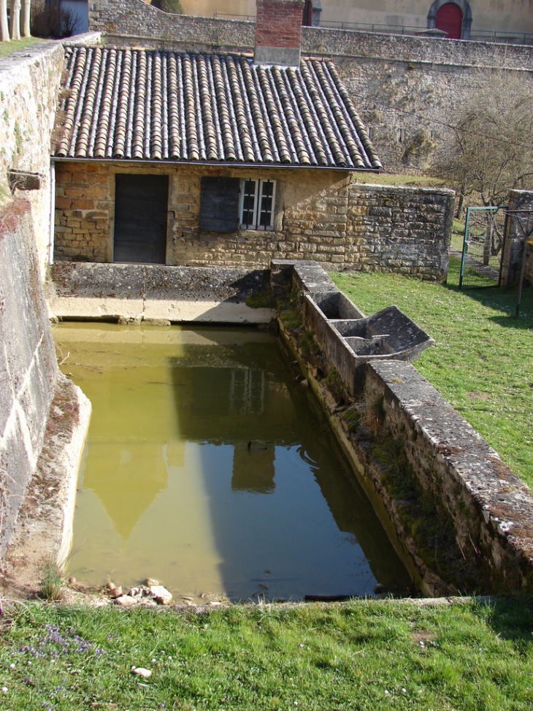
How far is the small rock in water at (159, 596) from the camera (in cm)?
522.3
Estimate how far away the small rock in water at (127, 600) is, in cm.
496.5
